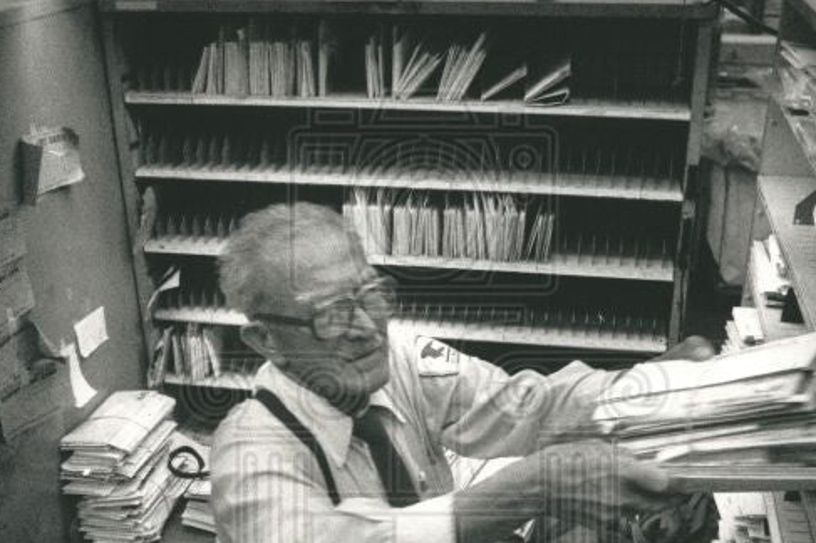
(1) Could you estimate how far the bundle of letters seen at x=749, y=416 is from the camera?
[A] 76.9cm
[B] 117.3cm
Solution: [B] 117.3cm
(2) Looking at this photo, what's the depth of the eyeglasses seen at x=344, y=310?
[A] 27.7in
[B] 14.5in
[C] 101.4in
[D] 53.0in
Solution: [D] 53.0in
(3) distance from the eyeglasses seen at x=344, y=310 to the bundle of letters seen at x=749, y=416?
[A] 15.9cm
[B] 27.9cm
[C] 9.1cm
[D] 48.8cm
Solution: [D] 48.8cm
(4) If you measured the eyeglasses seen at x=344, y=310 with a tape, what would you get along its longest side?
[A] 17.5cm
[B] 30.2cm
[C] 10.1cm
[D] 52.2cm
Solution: [A] 17.5cm
